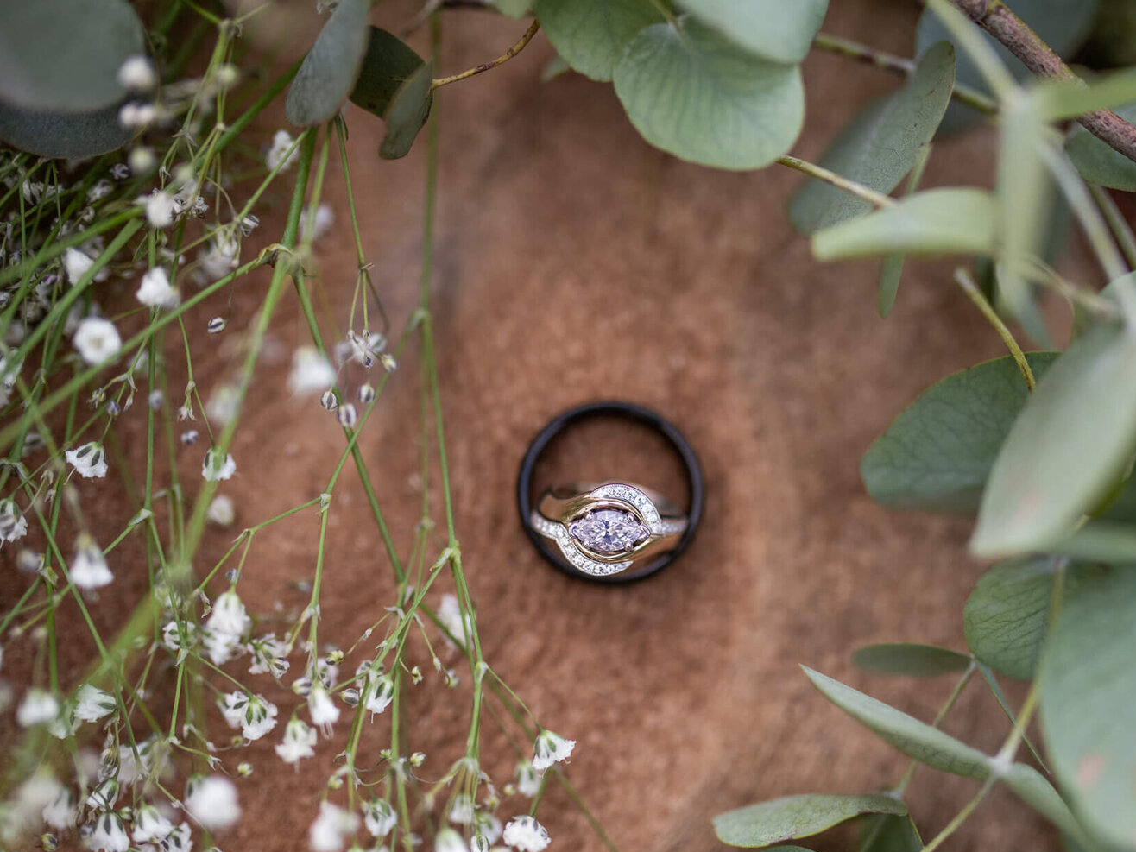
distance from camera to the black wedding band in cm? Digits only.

16.1

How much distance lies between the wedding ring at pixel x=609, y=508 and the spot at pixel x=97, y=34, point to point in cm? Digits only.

7.9

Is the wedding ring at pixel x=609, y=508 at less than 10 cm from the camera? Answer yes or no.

No

